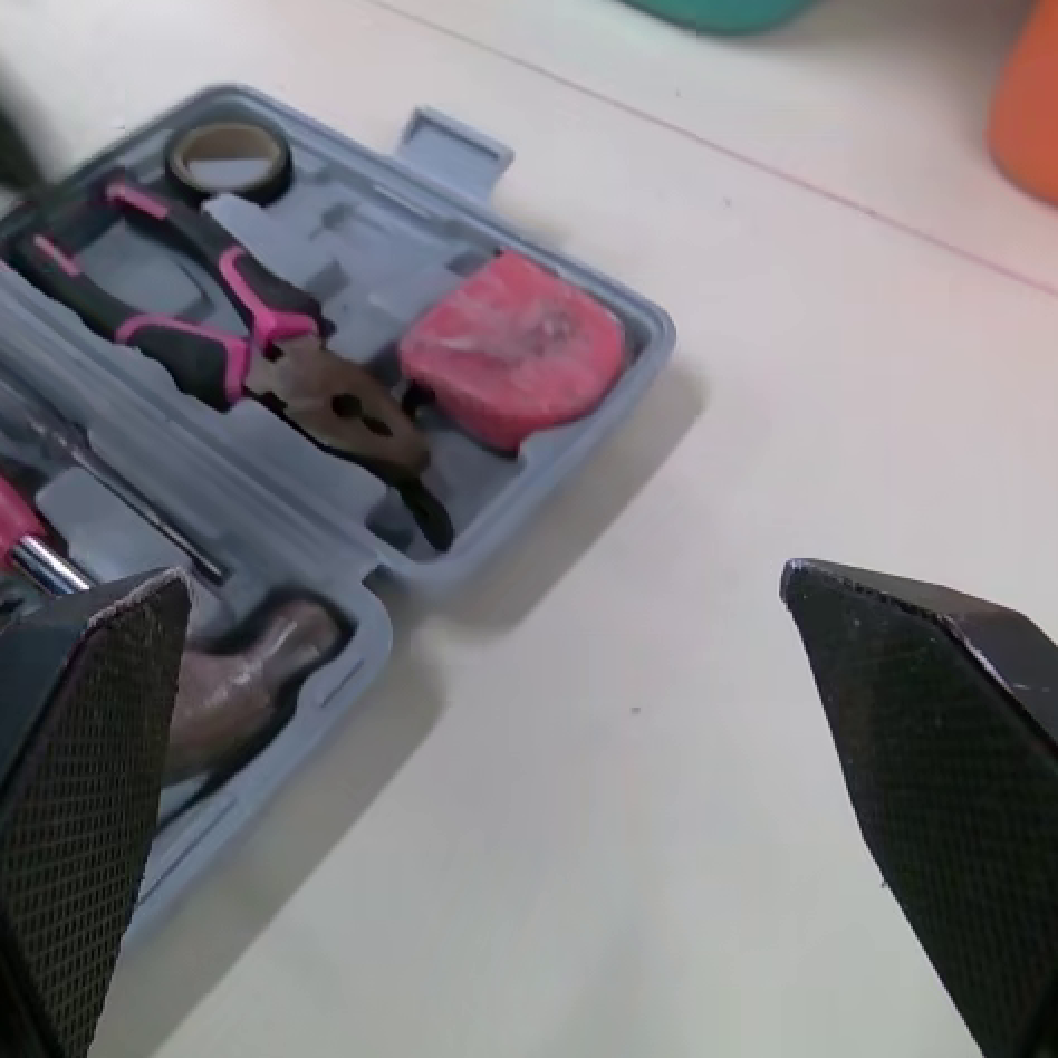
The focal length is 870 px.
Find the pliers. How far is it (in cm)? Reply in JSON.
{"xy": [284, 367], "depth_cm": 25.2}
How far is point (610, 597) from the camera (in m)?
0.227
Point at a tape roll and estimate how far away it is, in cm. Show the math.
Pixel: (228, 155)
Edges: (166, 160), (291, 160)
Span in the image = 291 − 166 = 125 px
Actual span ≈ 4.4 cm
Distance = focal length × actual span / span in the image = 870 × 4.4 / 125 = 30.6 cm
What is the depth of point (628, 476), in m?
0.246
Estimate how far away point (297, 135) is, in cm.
31.0
